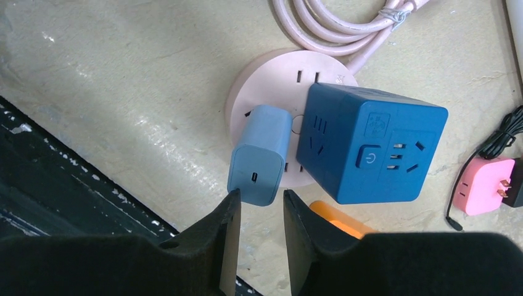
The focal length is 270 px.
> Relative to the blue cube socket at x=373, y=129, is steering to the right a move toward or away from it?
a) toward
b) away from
a
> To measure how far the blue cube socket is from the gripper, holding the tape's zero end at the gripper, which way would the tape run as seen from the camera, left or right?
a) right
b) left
a
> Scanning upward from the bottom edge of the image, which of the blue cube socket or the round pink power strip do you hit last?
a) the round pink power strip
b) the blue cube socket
a
